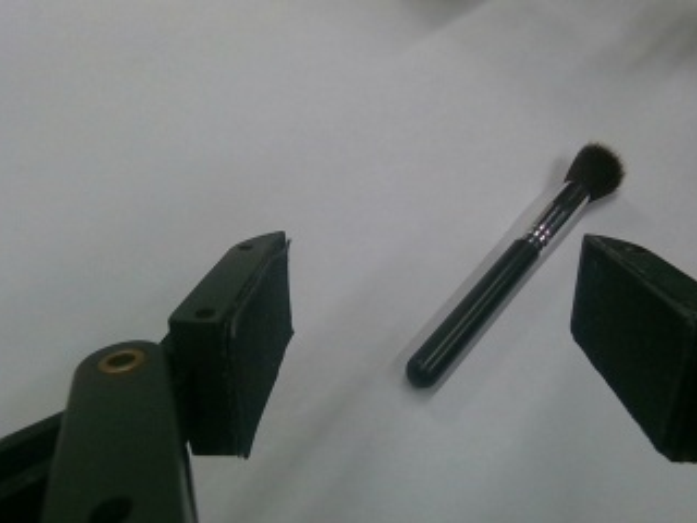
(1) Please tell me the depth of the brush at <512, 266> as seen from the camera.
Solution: ~17.9 centimetres
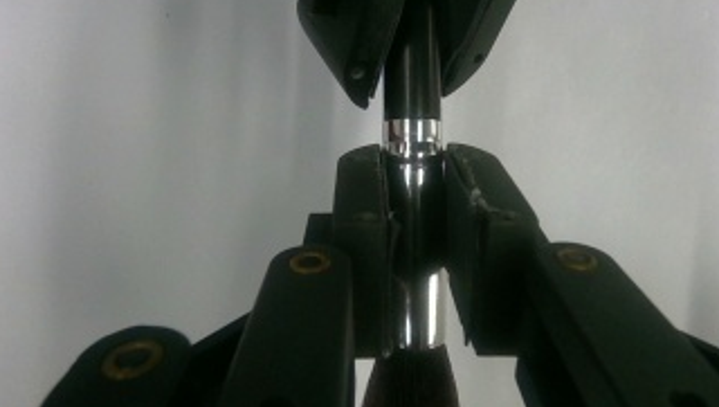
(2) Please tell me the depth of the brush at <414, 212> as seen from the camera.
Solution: ~9.1 centimetres
